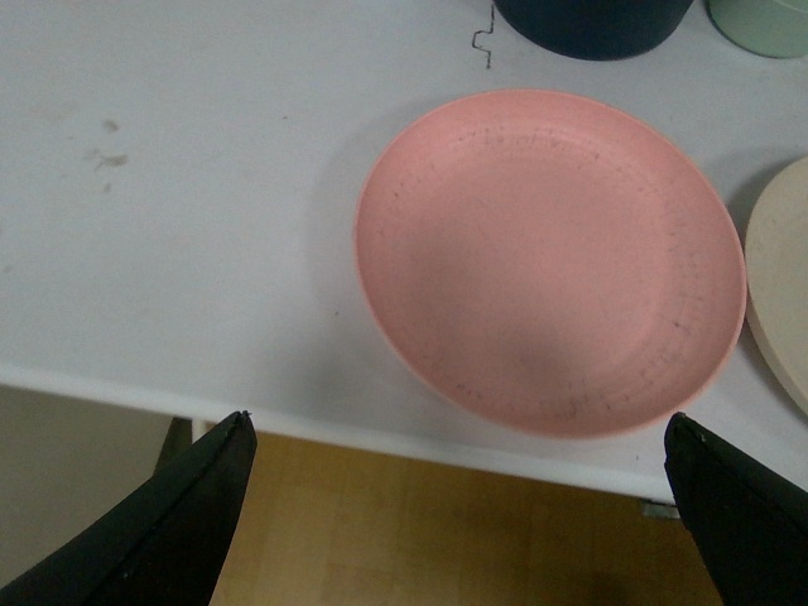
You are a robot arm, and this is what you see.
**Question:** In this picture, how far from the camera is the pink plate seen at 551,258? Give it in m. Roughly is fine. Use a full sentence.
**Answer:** The pink plate seen at 551,258 lies at roughly 0.31 metres from the camera.

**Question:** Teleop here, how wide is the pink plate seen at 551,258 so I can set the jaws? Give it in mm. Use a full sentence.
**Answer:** The width of the pink plate seen at 551,258 is 218 millimetres.

